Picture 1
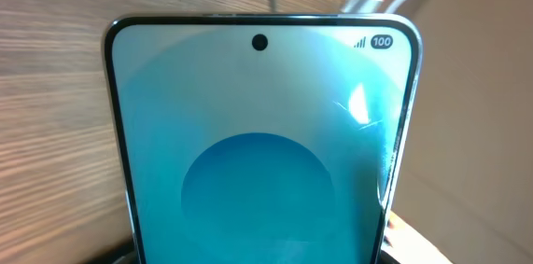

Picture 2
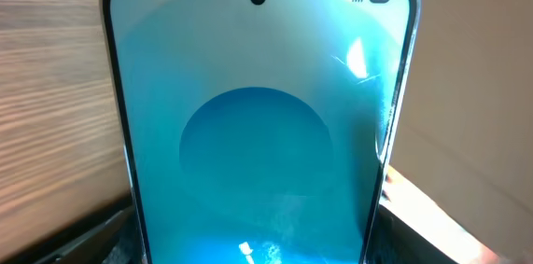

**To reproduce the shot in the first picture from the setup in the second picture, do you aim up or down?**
up

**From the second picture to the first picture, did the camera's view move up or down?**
up

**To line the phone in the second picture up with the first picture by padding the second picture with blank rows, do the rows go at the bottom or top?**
top

